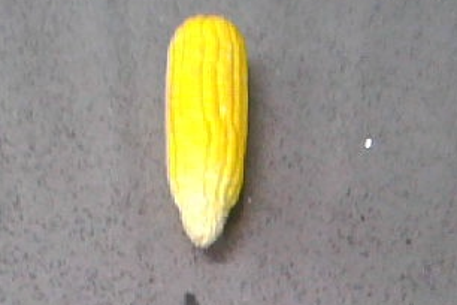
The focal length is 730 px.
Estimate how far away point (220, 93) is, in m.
0.419
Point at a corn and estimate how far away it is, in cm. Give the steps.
Location: (206, 69)
Endpoints: (166, 131), (247, 131)
Apparent size = 247 - 166 = 81 px
Actual size ≈ 4.5 cm
Distance from the camera = focal length · actual size / apparent size = 730 · 4.5 / 81 = 40.6 cm
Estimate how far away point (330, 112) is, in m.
0.471
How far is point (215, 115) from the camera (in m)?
0.406
